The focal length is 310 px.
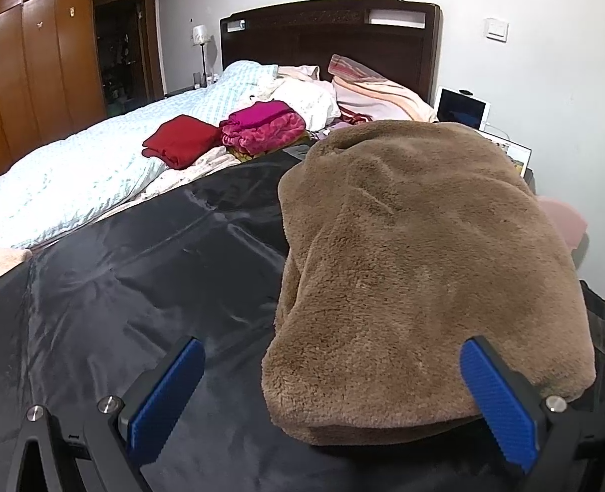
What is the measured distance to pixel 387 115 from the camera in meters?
1.166

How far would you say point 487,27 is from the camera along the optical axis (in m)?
0.854

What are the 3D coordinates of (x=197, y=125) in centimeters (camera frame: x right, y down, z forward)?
(-42.9, -48.0, 110.6)

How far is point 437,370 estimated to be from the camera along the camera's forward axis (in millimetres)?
122

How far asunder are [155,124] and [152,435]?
1.539 meters

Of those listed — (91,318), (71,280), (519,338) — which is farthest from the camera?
(71,280)

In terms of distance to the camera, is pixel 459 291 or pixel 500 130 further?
pixel 500 130

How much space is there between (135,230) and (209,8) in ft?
8.564

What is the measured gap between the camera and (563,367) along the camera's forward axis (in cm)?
9.9

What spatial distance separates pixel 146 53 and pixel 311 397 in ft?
13.877

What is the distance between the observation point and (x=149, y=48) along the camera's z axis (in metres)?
2.851

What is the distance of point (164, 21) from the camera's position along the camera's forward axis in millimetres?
2568

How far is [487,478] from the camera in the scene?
15.8cm

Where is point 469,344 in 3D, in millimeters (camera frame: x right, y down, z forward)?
(60, 36, 95)

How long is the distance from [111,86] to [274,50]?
3.096 meters

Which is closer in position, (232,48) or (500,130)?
(500,130)

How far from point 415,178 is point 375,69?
1.399m

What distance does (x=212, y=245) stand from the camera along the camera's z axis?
0.399 m

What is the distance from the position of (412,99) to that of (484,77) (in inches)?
14.09

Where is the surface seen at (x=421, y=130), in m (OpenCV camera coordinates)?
(0.113, -0.112, 0.262)

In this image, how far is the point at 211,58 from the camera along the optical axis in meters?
2.257

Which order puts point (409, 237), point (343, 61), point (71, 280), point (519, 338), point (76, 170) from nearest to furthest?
point (519, 338) < point (409, 237) < point (71, 280) < point (76, 170) < point (343, 61)

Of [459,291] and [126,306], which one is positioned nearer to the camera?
[459,291]
